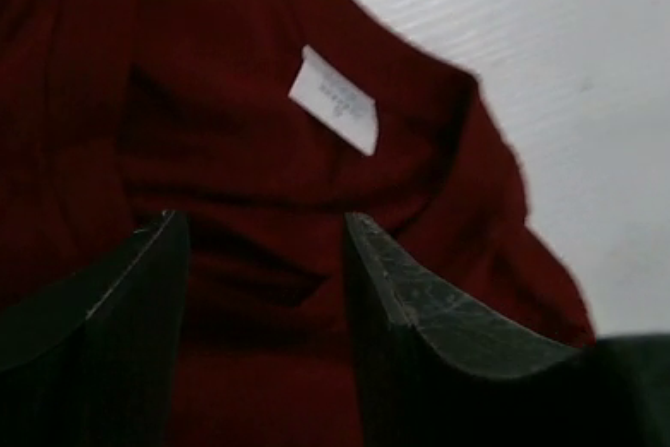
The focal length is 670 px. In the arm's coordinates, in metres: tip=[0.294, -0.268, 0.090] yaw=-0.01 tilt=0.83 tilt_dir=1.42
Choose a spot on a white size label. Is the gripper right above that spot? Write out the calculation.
White size label: pixel (321, 89)
Going straight down, the gripper lands at: (244, 200)
Error right in the picture ≈ 0.024 m
Error up in the picture ≈ 0.031 m
Picture right, in the arm's axes = (cos(yaw), sin(yaw)) = (cos(-0.01), sin(-0.01)) = (1.000, -0.010)
Picture up, in the arm's axes = (-sin(yaw), cos(yaw)) = (0.010, 1.000)
Move = error right * picture right + error up * picture up = 0.024 * (1.000, -0.010) + 0.031 * (0.010, 1.000) = (0.024, 0.031) m
New position = tip + move = (0.294, -0.268) + (0.024, 0.031) = (0.318, -0.237) m
Distance to move = sqrt(0.024^2 + 0.031^2) = 0.039 m
Lined up (within 0.02 m)? 0.039 >= 0.02, so no
